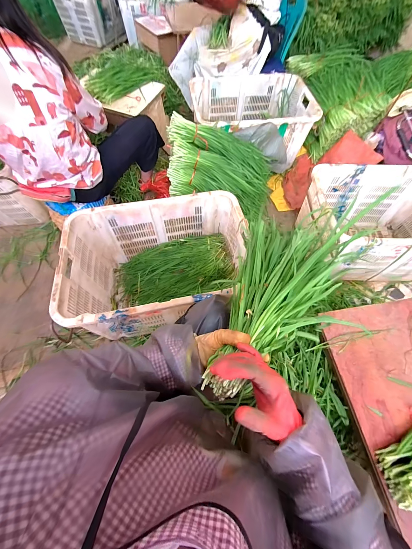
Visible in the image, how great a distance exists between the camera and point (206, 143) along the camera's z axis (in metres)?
0.966

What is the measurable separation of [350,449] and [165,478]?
28.53 inches

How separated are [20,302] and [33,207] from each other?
0.470 metres

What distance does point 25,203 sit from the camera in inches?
40.57

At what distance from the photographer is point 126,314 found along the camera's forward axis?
629 mm

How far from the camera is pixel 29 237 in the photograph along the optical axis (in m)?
1.145

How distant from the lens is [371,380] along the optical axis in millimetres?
557

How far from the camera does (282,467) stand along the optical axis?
27.4 cm

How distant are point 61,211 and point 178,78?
4.430 feet

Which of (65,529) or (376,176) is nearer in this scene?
(65,529)

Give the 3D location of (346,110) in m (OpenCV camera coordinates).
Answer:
(0.887, -1.034, 1.361)

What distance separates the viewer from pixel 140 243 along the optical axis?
1044 millimetres

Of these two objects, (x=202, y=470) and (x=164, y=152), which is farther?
(x=164, y=152)

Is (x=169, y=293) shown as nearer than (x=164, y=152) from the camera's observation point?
Yes

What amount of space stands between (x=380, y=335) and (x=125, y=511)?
70.6cm

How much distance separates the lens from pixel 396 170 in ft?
3.415

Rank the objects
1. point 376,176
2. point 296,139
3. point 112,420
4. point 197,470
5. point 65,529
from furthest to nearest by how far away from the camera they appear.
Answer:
1. point 296,139
2. point 376,176
3. point 197,470
4. point 112,420
5. point 65,529

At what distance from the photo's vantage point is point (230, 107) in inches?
57.82

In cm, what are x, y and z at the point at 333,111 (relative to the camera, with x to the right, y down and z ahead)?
(80.4, -103.1, 136.6)

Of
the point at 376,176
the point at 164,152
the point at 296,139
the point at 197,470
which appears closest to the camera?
the point at 197,470

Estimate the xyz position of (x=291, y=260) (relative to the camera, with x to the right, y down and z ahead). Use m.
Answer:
(0.164, -0.026, 0.414)

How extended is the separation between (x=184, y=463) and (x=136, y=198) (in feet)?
4.242

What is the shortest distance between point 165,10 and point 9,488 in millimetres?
2413
